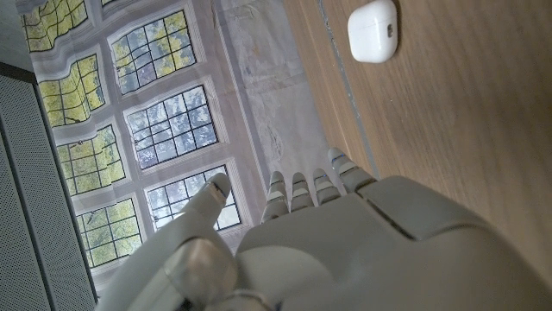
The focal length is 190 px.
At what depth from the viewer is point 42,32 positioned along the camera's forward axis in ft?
2.285

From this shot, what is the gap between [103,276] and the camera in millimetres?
631

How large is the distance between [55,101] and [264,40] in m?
0.759

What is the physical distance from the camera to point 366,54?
0.180 metres

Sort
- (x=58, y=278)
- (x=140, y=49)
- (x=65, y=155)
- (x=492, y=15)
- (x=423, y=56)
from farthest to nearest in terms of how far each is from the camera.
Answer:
(x=58, y=278) → (x=65, y=155) → (x=140, y=49) → (x=423, y=56) → (x=492, y=15)

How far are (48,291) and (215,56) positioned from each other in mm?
1412

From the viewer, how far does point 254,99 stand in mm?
560

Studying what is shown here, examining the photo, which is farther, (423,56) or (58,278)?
(58,278)

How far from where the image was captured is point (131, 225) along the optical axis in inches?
24.27

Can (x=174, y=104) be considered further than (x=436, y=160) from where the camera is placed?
Yes

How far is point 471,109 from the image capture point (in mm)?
120

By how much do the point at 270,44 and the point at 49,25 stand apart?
2.662ft

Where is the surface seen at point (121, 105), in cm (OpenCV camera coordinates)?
(-48.2, -16.1, 61.4)

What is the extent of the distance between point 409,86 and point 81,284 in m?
1.705

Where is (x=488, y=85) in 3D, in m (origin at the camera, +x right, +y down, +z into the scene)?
(0.121, -0.039, 0.107)

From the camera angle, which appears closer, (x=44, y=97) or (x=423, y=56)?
(x=423, y=56)

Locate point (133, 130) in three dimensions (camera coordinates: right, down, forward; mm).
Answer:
(-437, -88, 606)

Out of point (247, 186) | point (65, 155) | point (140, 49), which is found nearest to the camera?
point (247, 186)

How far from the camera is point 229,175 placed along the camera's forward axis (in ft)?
1.833

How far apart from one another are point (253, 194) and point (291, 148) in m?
0.167

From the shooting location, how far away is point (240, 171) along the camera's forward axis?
557mm

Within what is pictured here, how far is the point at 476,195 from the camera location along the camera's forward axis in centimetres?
13.6

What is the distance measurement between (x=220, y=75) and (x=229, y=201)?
34.2 centimetres
